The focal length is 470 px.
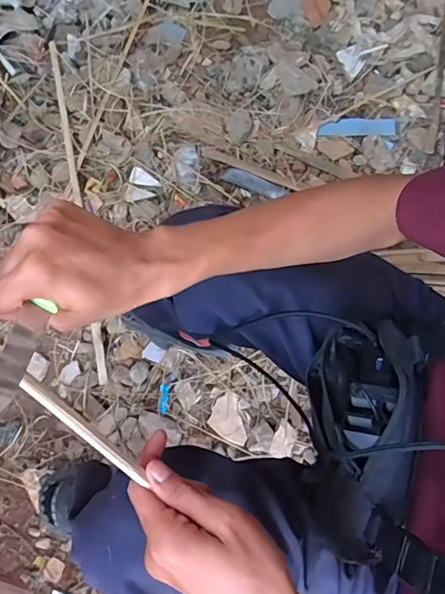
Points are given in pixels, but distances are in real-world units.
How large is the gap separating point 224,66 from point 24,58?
506mm

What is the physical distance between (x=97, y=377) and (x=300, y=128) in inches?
29.85

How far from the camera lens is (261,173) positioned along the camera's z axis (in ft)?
3.637

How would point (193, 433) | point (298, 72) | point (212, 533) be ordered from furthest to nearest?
point (298, 72)
point (193, 433)
point (212, 533)

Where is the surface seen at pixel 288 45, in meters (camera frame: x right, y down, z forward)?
(0.167, -0.636, 1.176)

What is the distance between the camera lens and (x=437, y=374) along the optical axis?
455 mm

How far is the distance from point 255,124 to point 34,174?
21.63 inches

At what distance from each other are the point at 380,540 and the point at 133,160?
964mm

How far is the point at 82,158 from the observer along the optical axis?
44.05 inches

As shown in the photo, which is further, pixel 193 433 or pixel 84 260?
pixel 193 433

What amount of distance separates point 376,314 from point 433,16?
3.545 feet

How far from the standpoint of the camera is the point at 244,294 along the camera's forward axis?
19.38 inches

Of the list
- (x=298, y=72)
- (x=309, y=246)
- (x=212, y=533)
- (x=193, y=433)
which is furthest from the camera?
(x=298, y=72)

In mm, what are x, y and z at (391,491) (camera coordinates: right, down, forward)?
(152, 175, 418)

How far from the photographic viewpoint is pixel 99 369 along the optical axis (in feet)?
3.324

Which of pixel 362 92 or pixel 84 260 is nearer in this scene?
pixel 84 260

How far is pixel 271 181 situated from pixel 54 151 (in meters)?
0.527

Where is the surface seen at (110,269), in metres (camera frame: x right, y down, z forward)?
(-0.082, -0.020, 0.339)

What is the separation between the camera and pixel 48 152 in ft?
3.673

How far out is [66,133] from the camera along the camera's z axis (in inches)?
44.65

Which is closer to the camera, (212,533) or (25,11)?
(212,533)

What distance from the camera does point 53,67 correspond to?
1.156 metres

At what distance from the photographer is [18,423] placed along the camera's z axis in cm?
101.4
